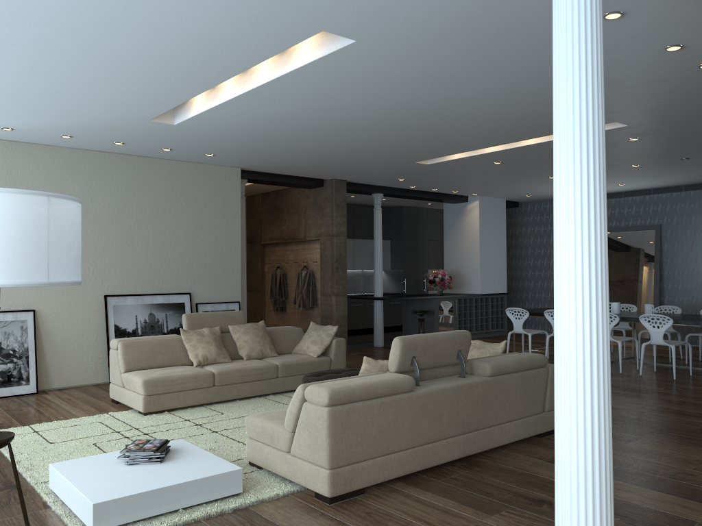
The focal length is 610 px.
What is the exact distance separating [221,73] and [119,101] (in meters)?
1.32

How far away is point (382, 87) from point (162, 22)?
201cm

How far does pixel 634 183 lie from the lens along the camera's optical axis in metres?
11.1

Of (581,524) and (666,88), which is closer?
(581,524)

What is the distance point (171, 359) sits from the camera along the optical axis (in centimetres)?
665

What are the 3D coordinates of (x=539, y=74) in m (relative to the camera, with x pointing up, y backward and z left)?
(1.53, -4.92, -1.52)

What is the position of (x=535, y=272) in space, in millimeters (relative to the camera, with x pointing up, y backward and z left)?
(-210, -13802, -4179)

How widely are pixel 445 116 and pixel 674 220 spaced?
7374mm

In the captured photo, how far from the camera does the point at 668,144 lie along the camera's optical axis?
7678 mm

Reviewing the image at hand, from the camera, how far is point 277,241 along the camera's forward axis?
1160 centimetres

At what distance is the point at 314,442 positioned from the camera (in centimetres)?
375

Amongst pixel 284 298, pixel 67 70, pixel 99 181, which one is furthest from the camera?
pixel 284 298

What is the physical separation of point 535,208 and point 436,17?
10.7 meters

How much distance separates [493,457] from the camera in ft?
15.0

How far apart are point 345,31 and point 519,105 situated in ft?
8.12

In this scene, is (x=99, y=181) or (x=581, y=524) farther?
(x=99, y=181)

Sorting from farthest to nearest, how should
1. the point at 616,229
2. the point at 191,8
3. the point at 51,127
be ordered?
1. the point at 616,229
2. the point at 51,127
3. the point at 191,8

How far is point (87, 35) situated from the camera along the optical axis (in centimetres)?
405

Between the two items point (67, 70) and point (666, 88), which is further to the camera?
point (666, 88)

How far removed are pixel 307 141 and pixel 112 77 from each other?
2821mm

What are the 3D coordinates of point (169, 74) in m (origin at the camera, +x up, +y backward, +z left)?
(1.51, -4.85, 1.45)

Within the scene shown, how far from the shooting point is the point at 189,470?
3765 mm

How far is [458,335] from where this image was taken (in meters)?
4.67
